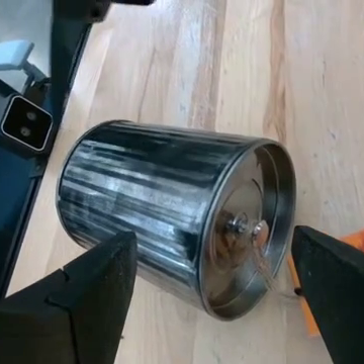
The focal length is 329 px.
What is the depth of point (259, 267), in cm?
15.4
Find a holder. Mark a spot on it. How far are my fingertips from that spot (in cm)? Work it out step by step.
Where the fingertips would meet: pixel (213, 241), depth ≈ 10.9 cm
Holder: pixel (171, 227), depth ≈ 11.5 cm
Forward = object depth − fingertip depth = 11.5 − 10.9 = 0.6 cm
Right of the fingertips ≈ -1.4 cm
Down from the fingertips ≈ -0.3 cm
Distance = √(forward² + right² + down²) = √(0.6² + (-1.4)² + (-0.3)²) = 1.6 cm
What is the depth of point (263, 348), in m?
0.152
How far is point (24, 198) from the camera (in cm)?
31.9
